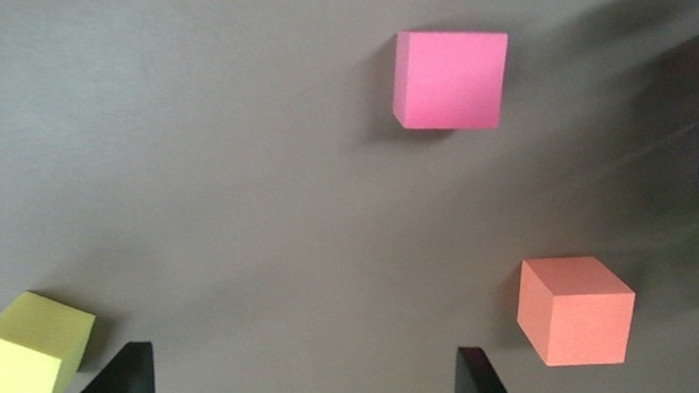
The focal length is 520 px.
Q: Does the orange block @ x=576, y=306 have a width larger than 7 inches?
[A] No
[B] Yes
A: A
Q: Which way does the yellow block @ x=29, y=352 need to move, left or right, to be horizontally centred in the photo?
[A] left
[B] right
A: B
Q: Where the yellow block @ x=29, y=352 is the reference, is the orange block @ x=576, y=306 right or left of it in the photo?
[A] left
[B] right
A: B
